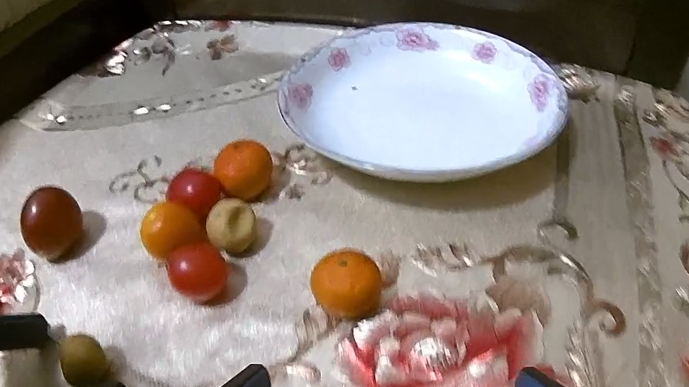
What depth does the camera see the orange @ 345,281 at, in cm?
19.7 centimetres.
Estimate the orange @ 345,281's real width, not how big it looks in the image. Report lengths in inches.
1.3 inches.
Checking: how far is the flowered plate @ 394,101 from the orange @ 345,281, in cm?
16.4 centimetres.
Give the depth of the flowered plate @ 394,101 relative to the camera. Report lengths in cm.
30.8 centimetres.
